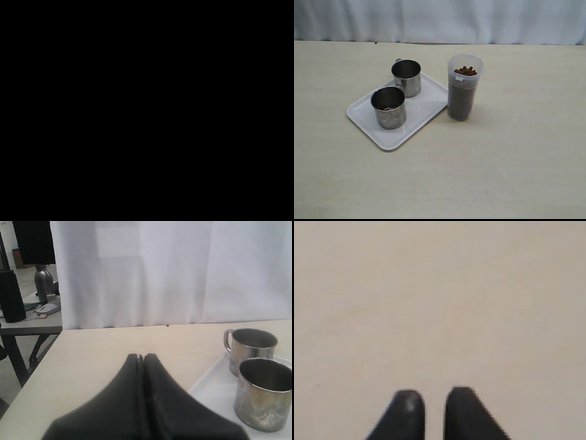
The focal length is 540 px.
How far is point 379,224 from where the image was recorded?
22.53 inches

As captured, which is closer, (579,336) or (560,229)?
(579,336)

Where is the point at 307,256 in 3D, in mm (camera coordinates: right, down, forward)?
(-143, -80, 581)

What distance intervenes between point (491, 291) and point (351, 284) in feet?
0.49

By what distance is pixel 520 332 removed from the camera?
0.38 meters

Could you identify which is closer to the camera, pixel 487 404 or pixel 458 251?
pixel 487 404

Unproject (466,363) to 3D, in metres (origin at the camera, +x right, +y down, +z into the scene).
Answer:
(0.018, 0.023, 0.377)

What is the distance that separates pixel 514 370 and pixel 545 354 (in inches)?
0.88

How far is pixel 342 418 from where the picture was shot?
38.8cm

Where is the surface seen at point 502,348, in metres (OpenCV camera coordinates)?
(0.043, 0.012, 0.375)

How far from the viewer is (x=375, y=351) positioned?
428 mm

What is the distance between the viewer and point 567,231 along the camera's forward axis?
443 mm

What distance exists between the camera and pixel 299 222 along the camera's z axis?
659 mm

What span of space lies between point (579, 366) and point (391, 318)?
0.17 metres

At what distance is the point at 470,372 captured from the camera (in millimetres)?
369

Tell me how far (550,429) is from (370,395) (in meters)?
0.14

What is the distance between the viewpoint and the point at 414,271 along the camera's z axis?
48.3 cm

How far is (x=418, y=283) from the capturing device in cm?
46.8

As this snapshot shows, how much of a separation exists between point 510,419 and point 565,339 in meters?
0.07

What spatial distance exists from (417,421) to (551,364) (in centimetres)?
26.1

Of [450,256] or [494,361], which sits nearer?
[494,361]
